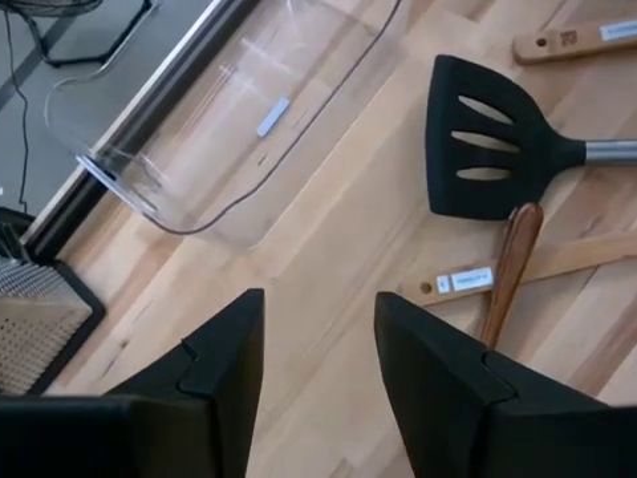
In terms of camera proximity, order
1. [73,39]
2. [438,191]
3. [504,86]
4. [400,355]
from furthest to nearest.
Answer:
[73,39]
[504,86]
[438,191]
[400,355]

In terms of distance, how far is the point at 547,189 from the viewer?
1.107 ft

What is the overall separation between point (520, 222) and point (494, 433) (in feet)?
0.926

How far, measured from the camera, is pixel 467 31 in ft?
1.233

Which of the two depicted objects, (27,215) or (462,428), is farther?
(27,215)

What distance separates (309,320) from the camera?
0.342 metres

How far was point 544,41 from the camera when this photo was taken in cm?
35.9

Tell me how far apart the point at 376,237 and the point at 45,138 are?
62.32 inches

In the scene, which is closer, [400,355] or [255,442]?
[400,355]

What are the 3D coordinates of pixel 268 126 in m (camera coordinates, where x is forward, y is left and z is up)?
(0.384, 0.045, 0.100)

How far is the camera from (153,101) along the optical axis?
1.297 feet

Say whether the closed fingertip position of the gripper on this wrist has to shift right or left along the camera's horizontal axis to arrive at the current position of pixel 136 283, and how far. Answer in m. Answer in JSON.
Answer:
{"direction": "left", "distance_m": 0.164}

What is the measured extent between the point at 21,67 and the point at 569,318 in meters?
1.974

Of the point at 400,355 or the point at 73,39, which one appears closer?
the point at 400,355

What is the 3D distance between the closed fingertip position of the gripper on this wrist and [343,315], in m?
0.234

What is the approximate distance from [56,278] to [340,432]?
0.275m

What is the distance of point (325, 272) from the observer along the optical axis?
1.144ft

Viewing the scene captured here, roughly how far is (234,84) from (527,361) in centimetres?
33.4

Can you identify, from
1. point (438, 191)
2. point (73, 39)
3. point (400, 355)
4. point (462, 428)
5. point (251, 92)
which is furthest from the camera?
point (73, 39)

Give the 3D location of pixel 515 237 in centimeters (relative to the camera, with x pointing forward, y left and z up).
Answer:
(31.3, -13.7, 0.1)

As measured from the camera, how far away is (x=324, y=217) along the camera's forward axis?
0.359 m

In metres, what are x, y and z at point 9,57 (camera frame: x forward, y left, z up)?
(1.599, 1.224, 0.721)

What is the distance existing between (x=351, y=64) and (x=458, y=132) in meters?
0.125

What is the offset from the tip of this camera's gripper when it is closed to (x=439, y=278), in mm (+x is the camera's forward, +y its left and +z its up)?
(216, -88, -9)

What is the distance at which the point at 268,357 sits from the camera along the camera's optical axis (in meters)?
0.341

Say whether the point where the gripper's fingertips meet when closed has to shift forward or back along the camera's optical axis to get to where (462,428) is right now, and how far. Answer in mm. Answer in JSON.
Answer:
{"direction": "back", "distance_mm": 44}

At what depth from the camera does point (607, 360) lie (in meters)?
0.307
